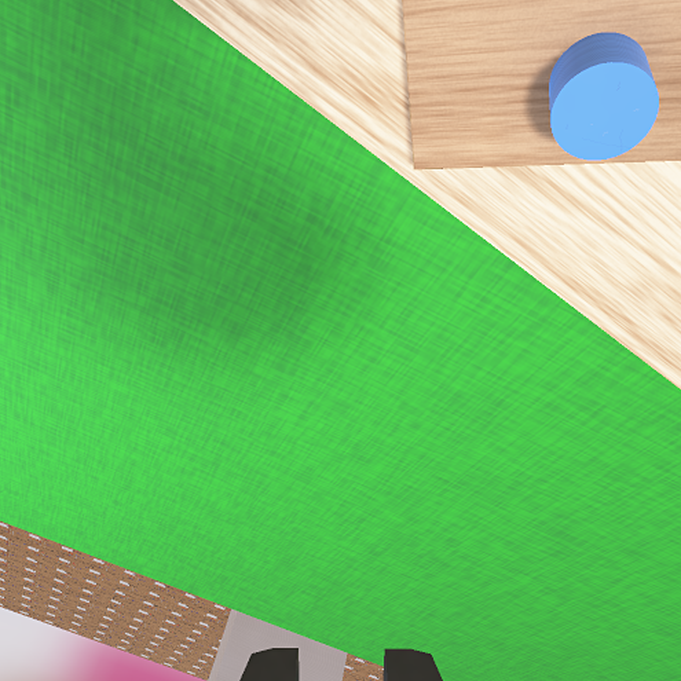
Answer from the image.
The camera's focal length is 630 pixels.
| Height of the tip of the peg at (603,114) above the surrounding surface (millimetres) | 22 |
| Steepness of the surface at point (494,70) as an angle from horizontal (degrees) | 0 |
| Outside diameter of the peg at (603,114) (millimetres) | 28 |
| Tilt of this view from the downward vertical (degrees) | 46 |
